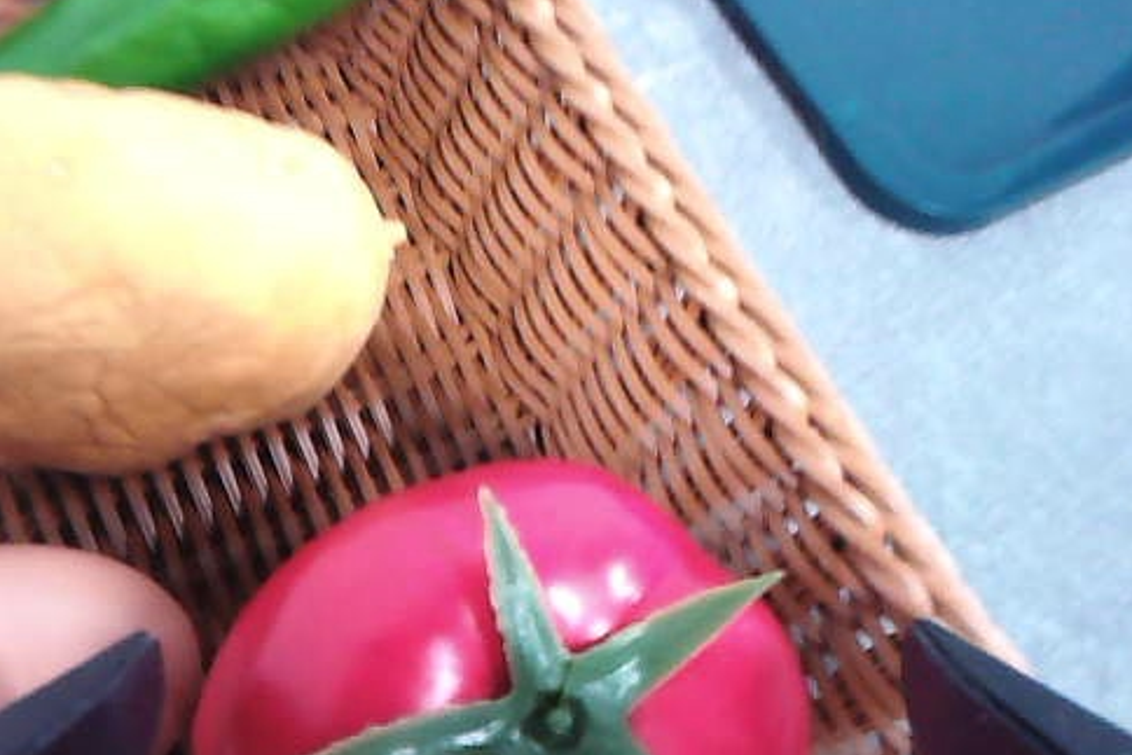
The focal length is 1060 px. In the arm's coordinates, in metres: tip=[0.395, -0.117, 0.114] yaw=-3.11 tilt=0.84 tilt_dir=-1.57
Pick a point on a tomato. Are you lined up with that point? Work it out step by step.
Tomato: at (508, 716)
Spot straight below the gripper: (544, 669)
Error right in the image: about -0.004 m
Error up in the image: about -0.005 m
Image right, in the arm's axes = (cos(yaw), sin(yaw)) = (cos(-3.11), sin(-3.11)) = (-1.000, -0.032)
Image up, in the arm's axes = (-sin(yaw), cos(yaw)) = (0.032, -1.000)
Move = error right * image right + error up * image up = -0.004 * (-1.000, -0.032) + (-0.005) * (0.032, -1.000) = (0.004, 0.005) m
New position = tip + move = (0.395, -0.117) + (0.004, 0.005) = (0.399, -0.112) m
Length of the move = sqrt(0.004^2 + 0.005^2) = 0.006 m
Lined up (within 0.02 m)? 0.006 < 0.02, so yes
